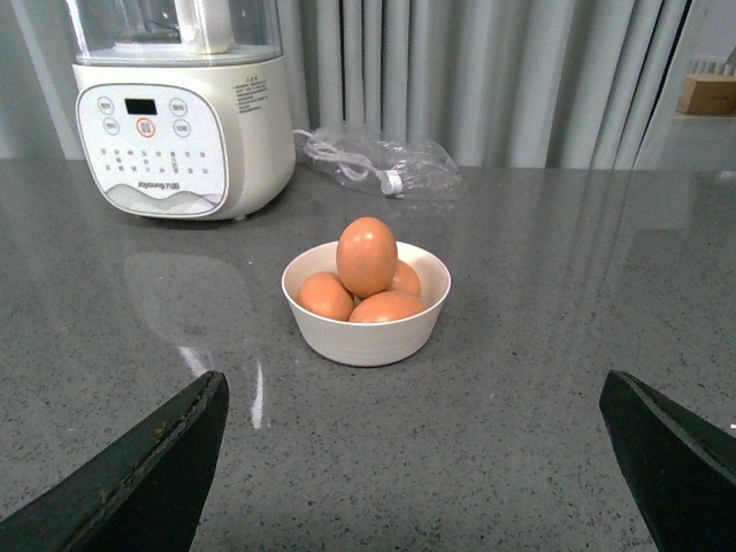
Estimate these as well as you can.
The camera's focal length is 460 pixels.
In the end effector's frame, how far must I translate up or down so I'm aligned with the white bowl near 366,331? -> Shift 10.1 centimetres down.
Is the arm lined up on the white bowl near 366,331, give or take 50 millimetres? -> Nope.
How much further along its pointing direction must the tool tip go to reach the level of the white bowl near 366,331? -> 15.6 centimetres or so.
